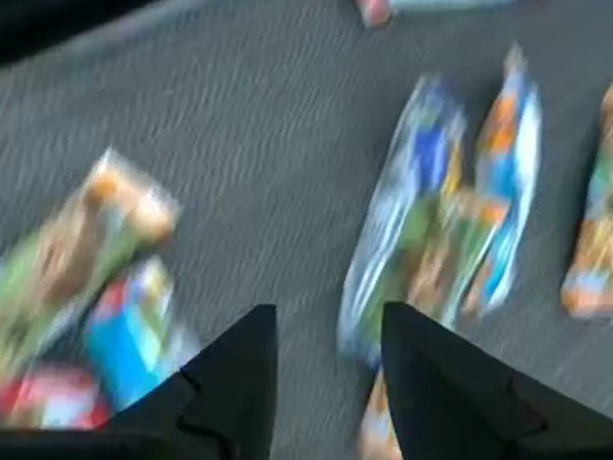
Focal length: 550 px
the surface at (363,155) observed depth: 27.1 cm
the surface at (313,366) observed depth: 25.7 cm
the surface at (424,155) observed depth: 26.3 cm
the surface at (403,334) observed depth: 9.0 cm
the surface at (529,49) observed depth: 31.6 cm
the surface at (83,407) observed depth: 20.6 cm
